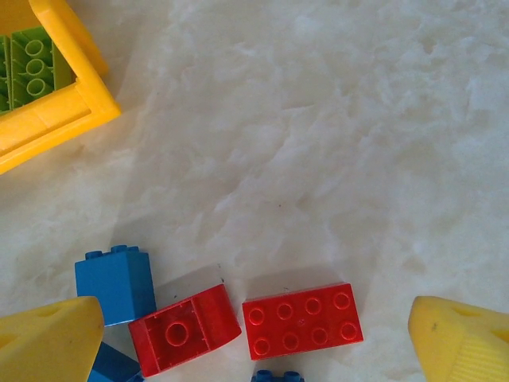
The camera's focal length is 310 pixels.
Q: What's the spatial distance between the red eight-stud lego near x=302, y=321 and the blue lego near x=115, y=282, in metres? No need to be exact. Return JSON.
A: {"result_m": 0.11}
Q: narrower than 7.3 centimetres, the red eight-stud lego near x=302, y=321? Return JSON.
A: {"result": true}
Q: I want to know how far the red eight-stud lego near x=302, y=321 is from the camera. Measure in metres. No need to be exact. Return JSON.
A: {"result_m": 0.17}
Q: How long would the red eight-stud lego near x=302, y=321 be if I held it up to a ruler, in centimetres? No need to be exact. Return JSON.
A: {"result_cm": 6}
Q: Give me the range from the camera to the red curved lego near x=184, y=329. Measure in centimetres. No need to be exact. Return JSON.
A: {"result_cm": 18}
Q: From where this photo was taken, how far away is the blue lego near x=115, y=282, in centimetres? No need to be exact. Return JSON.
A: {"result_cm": 18}
